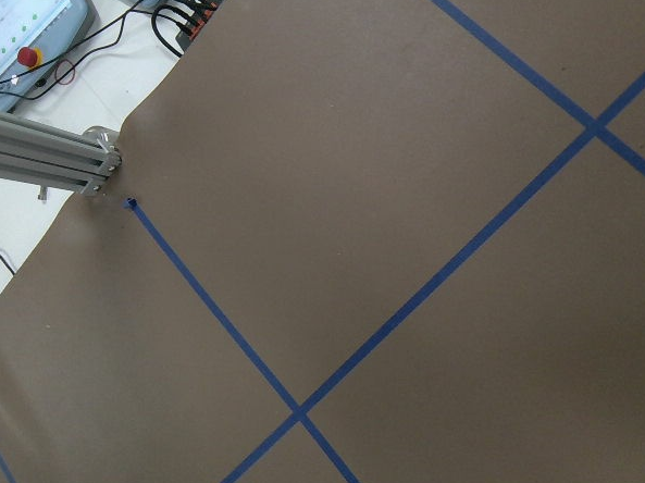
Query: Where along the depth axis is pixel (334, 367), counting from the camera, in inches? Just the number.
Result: 20.2
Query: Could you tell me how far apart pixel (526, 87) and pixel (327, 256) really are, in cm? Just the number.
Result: 24.8
